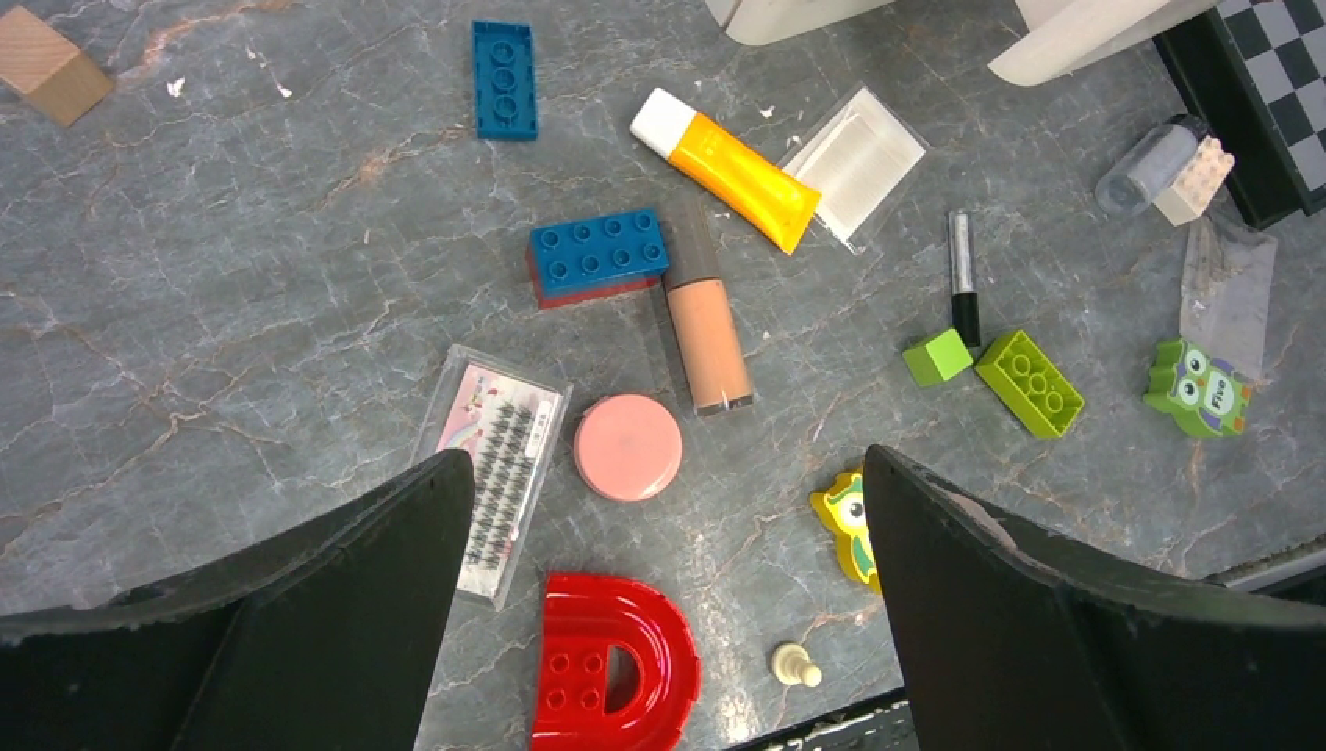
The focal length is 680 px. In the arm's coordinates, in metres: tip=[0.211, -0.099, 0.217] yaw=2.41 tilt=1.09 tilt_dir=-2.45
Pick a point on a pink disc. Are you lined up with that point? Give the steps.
Pink disc: at (627, 434)
Spot straight below the gripper: (564, 486)
Gap right in the image: about 0.030 m
Gap up in the image: about 0.025 m
Image right, in the arm's axes = (cos(yaw), sin(yaw)) = (cos(2.41), sin(2.41)) = (-0.744, 0.668)
Image up, in the arm's axes = (-sin(yaw), cos(yaw)) = (-0.668, -0.744)
Move = gap right * image right + gap up * image up = 0.030 * (-0.744, 0.668) + 0.025 * (-0.668, -0.744) = (-0.039, 0.001) m
Target = tip + move = (0.211, -0.099) + (-0.039, 0.001) = (0.172, -0.098) m
Length of the move = sqrt((-0.039)^2 + 0.001^2) = 0.039 m
Lined up (within 0.02 m)? 0.039 >= 0.02, so no
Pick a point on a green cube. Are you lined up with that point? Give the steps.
Green cube: at (937, 359)
Spot straight below the gripper: (564, 486)
Gap right in the image: about 0.213 m
Gap up in the image: about 0.071 m
Image right, in the arm's axes = (cos(yaw), sin(yaw)) = (cos(2.41), sin(2.41)) = (-0.744, 0.668)
Image up, in the arm's axes = (-sin(yaw), cos(yaw)) = (-0.668, -0.744)
Move = gap right * image right + gap up * image up = 0.213 * (-0.744, 0.668) + 0.071 * (-0.668, -0.744) = (-0.206, 0.089) m
Target = tip + move = (0.211, -0.099) + (-0.206, 0.089) = (0.005, -0.010) m
Length of the move = sqrt((-0.206)^2 + 0.089^2) = 0.224 m
Lined up (within 0.02 m)? 0.224 >= 0.02, so no
